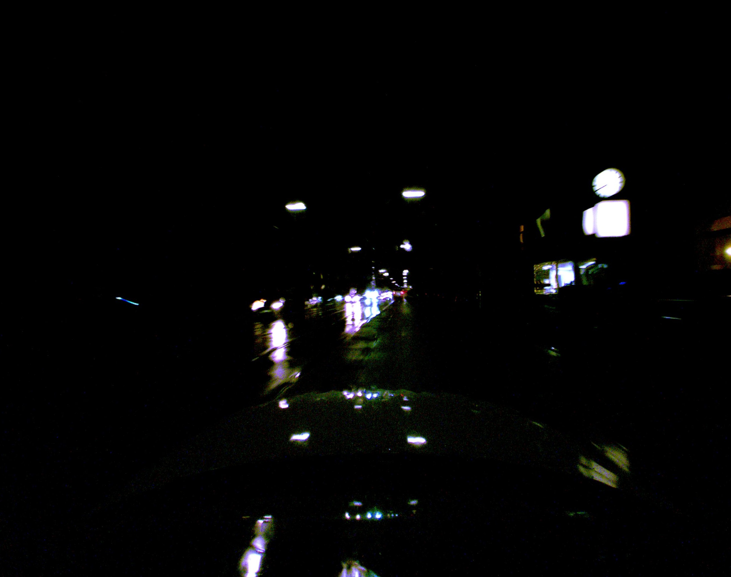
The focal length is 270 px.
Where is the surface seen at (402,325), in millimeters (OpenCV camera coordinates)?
(1427, 1722, 12264)

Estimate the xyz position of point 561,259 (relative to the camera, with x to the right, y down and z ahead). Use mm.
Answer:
(13087, -1823, 18798)

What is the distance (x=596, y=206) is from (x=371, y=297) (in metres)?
47.8

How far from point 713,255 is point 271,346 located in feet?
55.1

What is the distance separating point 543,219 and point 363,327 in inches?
737

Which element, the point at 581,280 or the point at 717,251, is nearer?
the point at 717,251

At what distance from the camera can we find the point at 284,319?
16889 mm

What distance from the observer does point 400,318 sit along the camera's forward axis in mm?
15572

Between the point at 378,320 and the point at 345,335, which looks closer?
the point at 345,335

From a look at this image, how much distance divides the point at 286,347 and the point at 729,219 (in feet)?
47.8

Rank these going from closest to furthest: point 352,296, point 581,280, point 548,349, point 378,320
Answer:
point 548,349 → point 378,320 → point 581,280 → point 352,296

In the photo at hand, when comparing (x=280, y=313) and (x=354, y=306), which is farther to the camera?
(x=354, y=306)

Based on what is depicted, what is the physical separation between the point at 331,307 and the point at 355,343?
33.7m

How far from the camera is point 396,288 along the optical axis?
5629cm

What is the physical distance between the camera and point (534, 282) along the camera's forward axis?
22450 millimetres

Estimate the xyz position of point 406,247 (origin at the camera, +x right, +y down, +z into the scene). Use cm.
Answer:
(647, -705, 4914)

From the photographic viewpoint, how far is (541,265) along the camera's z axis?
22291mm

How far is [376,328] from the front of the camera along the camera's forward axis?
11332 mm

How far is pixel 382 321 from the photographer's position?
1395cm

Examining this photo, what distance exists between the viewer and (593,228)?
8.72 metres

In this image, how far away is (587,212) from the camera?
29.1ft

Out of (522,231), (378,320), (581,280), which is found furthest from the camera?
(522,231)

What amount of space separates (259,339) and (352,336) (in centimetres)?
316
